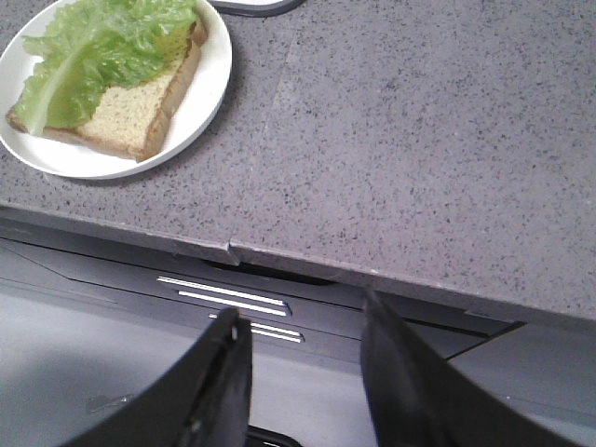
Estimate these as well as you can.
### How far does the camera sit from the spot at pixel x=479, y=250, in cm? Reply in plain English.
The spot at pixel x=479, y=250 is at a depth of 28.7 centimetres.

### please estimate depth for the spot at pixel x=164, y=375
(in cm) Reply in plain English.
In this image, the depth of the spot at pixel x=164, y=375 is roughly 8.2 centimetres.

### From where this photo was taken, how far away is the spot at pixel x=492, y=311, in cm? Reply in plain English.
Measured from the camera, the spot at pixel x=492, y=311 is 29.6 centimetres away.

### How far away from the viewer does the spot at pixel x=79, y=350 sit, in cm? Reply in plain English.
Relative to the camera, the spot at pixel x=79, y=350 sits at a depth of 113.0 centimetres.

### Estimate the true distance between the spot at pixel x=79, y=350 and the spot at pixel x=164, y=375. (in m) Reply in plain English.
In the real scene, the spot at pixel x=79, y=350 and the spot at pixel x=164, y=375 are separated by 1.203 metres, point to point.

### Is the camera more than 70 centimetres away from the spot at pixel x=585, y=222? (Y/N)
N

